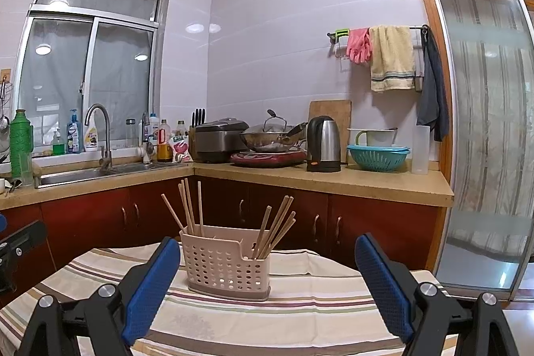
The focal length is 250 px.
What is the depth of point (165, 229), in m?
1.10
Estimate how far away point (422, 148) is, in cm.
89.5
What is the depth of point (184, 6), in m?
1.63
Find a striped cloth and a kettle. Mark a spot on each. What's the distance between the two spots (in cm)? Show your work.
Striped cloth: pixel (310, 354), depth ≈ 31.8 cm
Kettle: pixel (324, 141), depth ≈ 97.4 cm
Offset across the image ≈ 45.9 cm
Depth offset = 97.4 - 31.8 = 65.6 cm
Total distance = sqrt(offset across the image^2 + depth offset^2) = sqrt(45.9^2 + 65.6^2) = 80.1 cm
